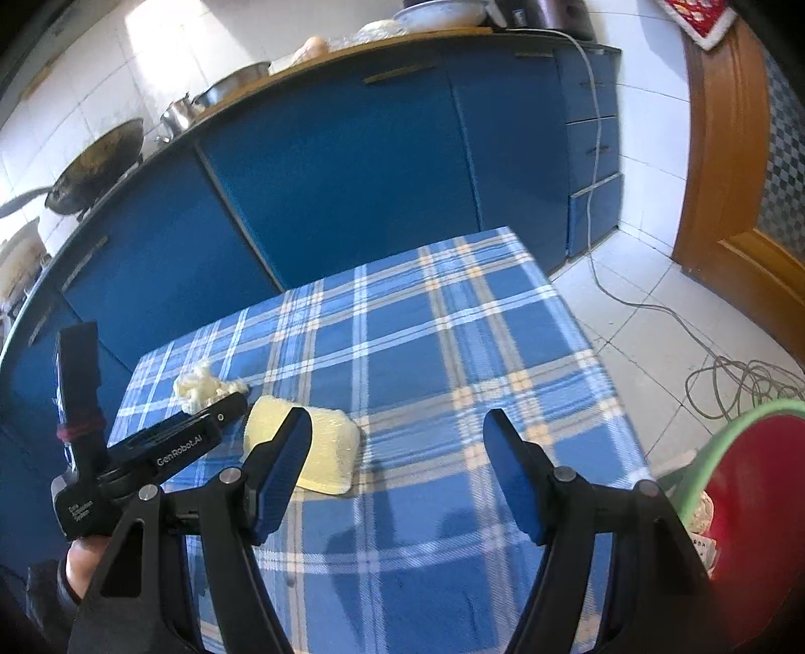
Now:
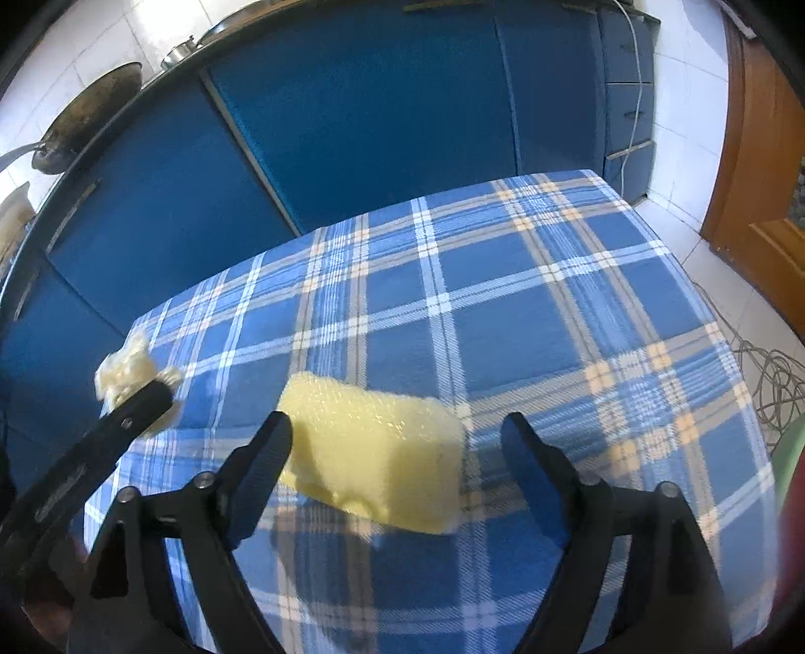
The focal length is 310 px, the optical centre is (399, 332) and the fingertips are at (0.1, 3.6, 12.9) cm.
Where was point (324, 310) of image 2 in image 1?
[287, 354]
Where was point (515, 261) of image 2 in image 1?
[419, 315]
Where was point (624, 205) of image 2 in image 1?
[525, 256]
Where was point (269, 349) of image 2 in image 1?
[249, 382]
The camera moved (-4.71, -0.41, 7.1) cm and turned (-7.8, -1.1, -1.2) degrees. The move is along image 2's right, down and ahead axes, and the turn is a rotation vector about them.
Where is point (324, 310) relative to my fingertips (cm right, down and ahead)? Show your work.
In image 1: (287, 354)
Lens distortion: too large to triangulate
Depth ≈ 19.3 cm
Right of the camera = (x − centre x) × depth ÷ focal length = (324 − 399) × 19.3 ÷ 310 = -4.7 cm
Down from the camera = (y − centre y) × depth ÷ focal length = (310 − 332) × 19.3 ÷ 310 = -1.4 cm
From the fingertips = (right, down, depth) − fingertips = (-4.7, -1.4, 19.3) − (0.1, 3.6, 12.9) = (-4.8, -5.0, 6.4) cm
Would the fingertips close on that exact spot? no
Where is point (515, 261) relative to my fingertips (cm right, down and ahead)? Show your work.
In image 1: (419, 315)
Lens distortion: too large to triangulate
Depth ≈ 16.9 cm
Right of the camera ≈ 6.8 cm
Down from the camera ≈ -4.2 cm
From the fingertips = (right, down, depth) − fingertips = (6.8, -4.2, 16.9) − (0.1, 3.6, 12.9) = (6.7, -7.8, 4.0) cm
Would the fingertips close on that exact spot? no
